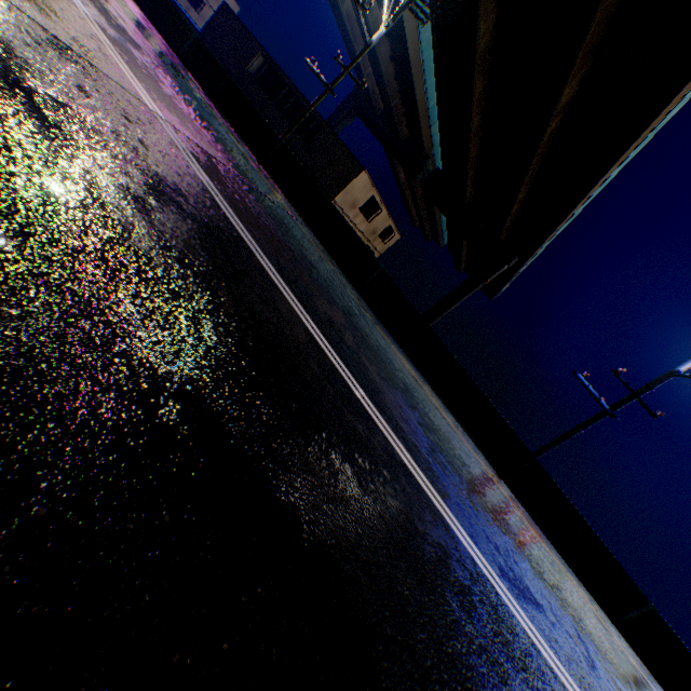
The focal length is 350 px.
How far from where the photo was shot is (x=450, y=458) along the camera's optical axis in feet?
26.0

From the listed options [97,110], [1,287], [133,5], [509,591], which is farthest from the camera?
[133,5]

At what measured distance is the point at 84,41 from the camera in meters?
6.09

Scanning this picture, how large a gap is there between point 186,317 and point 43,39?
4940mm

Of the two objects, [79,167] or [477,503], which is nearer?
[79,167]

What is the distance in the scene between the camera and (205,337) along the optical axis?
10.5 ft

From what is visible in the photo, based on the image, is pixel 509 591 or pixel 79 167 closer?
pixel 79 167

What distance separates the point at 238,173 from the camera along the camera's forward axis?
9578 mm

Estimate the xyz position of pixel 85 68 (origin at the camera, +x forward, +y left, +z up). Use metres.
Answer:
(5.25, 3.95, 4.21)

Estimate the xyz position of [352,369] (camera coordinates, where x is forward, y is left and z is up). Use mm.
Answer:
(6238, -127, -439)

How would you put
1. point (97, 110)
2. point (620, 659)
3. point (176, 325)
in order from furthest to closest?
point (620, 659) → point (97, 110) → point (176, 325)

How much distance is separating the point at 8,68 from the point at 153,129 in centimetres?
276

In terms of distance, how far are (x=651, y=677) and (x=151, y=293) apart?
16.9 m

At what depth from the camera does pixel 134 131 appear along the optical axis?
5184 mm

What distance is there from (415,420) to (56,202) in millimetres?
6722

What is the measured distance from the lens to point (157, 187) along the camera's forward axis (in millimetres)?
4512

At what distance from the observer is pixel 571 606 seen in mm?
8055

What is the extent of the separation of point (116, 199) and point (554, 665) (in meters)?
8.05

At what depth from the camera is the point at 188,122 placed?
8656 millimetres

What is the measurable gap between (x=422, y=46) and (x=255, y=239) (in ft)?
117

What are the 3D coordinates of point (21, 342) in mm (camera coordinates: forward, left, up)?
(1806, 1696, 14)

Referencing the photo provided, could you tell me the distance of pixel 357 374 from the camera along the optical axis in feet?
20.8
